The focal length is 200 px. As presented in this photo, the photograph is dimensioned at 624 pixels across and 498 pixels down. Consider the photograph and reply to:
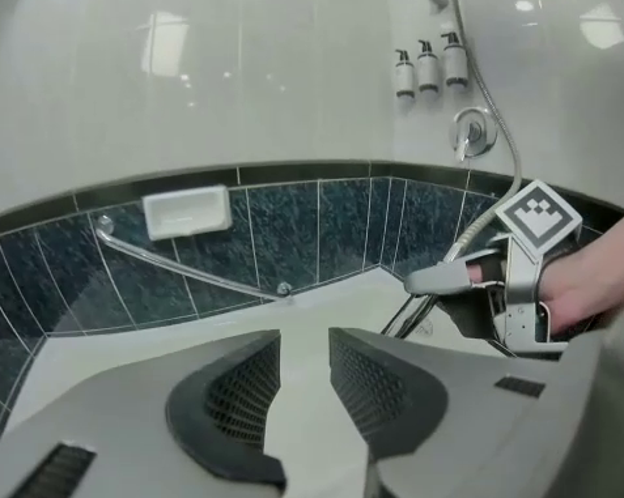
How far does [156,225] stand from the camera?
431 millimetres

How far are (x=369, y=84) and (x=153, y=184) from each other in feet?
2.458

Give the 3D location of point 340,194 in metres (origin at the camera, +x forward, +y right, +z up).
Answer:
(0.675, 0.102, 0.192)

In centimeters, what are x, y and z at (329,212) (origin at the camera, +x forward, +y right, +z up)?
(68.4, 6.0, 12.8)

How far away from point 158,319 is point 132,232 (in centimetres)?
31.9

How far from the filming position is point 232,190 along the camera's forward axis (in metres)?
0.511

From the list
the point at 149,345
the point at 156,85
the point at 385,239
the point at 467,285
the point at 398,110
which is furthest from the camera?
the point at 385,239

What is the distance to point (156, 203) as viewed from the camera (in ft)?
1.378

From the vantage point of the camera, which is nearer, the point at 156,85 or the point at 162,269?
the point at 156,85

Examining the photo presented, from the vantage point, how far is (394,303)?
2.474ft

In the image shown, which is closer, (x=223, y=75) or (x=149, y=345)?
(x=223, y=75)

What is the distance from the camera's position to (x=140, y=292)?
0.497m

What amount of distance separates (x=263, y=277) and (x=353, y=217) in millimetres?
401

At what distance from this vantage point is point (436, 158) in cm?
55.0

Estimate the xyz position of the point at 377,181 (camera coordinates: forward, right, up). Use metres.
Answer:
(0.724, 0.257, 0.262)

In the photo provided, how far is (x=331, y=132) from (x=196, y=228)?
49.2 centimetres

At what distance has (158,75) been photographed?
0.977 ft

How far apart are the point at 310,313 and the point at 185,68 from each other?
84.1 centimetres

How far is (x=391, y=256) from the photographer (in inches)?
33.55

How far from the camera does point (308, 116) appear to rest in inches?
20.17

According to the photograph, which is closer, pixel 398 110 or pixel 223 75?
pixel 223 75

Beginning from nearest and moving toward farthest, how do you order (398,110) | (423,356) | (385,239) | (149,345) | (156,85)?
(423,356)
(156,85)
(149,345)
(398,110)
(385,239)

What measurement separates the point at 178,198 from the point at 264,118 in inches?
12.53
